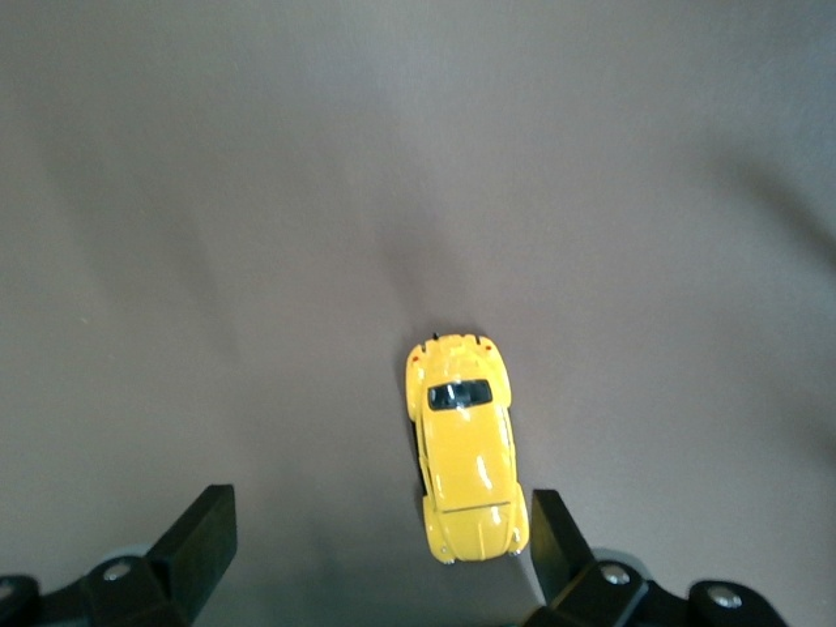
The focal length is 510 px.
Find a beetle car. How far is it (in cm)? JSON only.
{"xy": [457, 375], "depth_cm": 20.2}
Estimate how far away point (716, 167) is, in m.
0.23
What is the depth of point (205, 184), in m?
0.23
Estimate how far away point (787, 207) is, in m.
0.23
